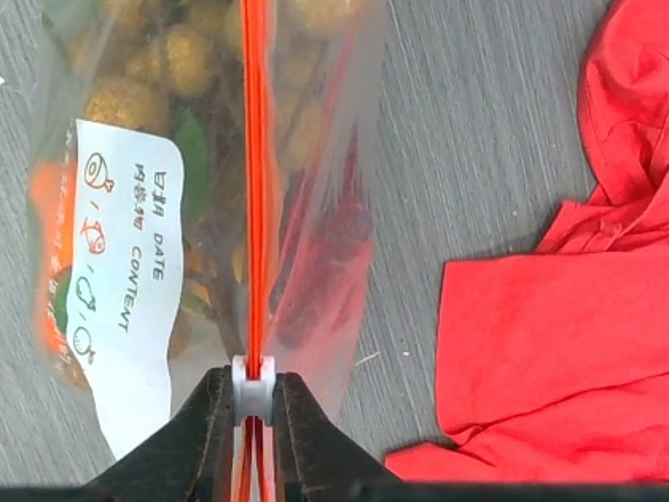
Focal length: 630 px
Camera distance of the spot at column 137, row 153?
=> 16.5 centimeters
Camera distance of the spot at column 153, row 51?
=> 18.5 centimeters
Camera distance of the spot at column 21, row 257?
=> 32.2 centimeters
